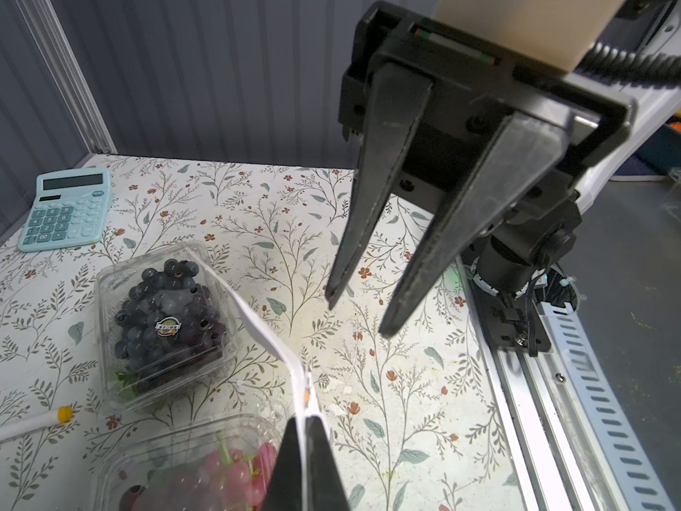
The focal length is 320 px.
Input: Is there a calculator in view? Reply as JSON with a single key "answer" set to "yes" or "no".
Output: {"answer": "yes"}
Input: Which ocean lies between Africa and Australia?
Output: The Indian Ocean
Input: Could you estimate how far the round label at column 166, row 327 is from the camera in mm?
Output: 302 millimeters
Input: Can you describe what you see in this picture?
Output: A black two-fingered robot gripper hangs over a table with a floral-patterned cover, where there are two clear containers of fruit, a light blue calculator and a white stick-like item with a yellow tip.
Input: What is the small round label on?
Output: The label is on the clear container of dark, round fruit.
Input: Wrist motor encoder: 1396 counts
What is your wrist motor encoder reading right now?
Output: My wrist motor encoder reads 1396 counts.
